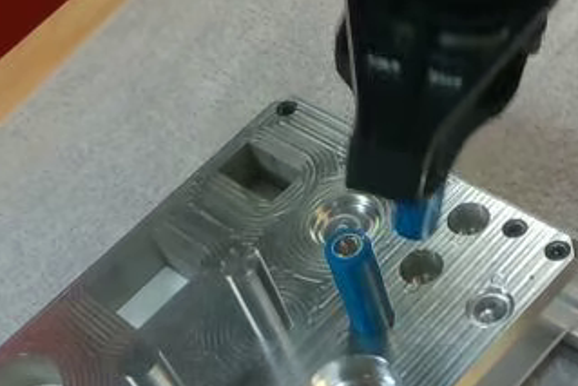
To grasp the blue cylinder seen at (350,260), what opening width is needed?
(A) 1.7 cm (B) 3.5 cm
A
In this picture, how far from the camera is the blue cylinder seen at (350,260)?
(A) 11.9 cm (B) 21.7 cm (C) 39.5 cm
C
